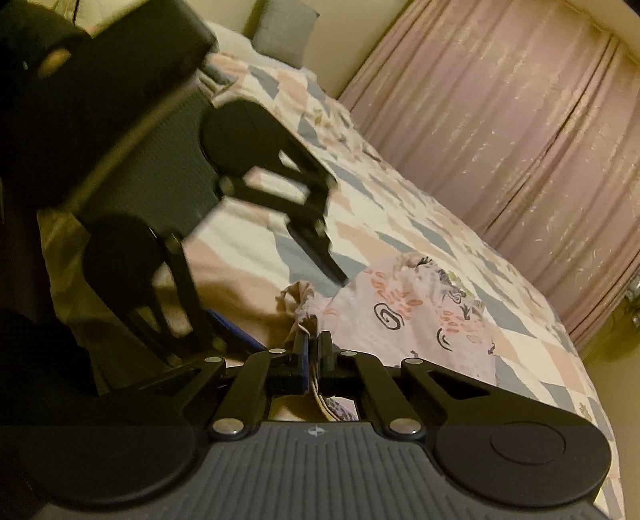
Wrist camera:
**Quick one: the printed garment at column 420, row 303 nearer the lens than the spot at column 110, row 166?**
No.

**What is the depth value of the spot at column 286, row 141? Reply in plain English.**
The spot at column 286, row 141 sits 15 centimeters from the camera.

**What distance separates the spot at column 331, row 28 from the printed garment at column 420, row 303? Reply in plain English.**
The distance of the spot at column 331, row 28 from the printed garment at column 420, row 303 is about 190 centimeters.

**At what distance from the camera does the spot at column 556, row 317 appear? Reply in plain English.**
The camera sees the spot at column 556, row 317 at a depth of 109 centimeters.

**Could you estimate how far the spot at column 421, row 260 is from the camera? Reply in plain English.**
The spot at column 421, row 260 is at a depth of 42 centimeters.

**What's the z-distance of the spot at column 403, row 284 from the camera? Reply in plain English.**
Seen from the camera, the spot at column 403, row 284 lies at a depth of 35 centimeters.

